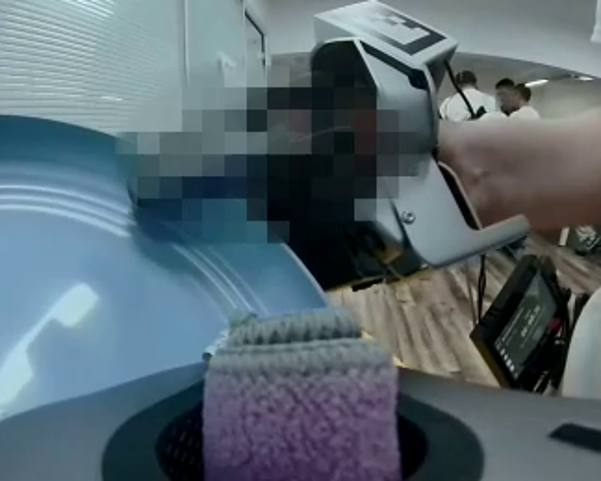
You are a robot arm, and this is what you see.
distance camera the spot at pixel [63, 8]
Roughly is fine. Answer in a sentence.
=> From the viewpoint of this photo, the spot at pixel [63, 8] is 0.5m away.
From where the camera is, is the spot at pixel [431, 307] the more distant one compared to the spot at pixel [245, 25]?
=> nope
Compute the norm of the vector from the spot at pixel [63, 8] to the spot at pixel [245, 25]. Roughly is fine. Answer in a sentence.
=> The 3D distance between the spot at pixel [63, 8] and the spot at pixel [245, 25] comes to 2.1m.
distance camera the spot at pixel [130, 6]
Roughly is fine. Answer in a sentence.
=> From the viewpoint of this photo, the spot at pixel [130, 6] is 0.8m away.
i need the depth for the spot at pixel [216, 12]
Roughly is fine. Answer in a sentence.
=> Relative to the camera, the spot at pixel [216, 12] sits at a depth of 1.5m.
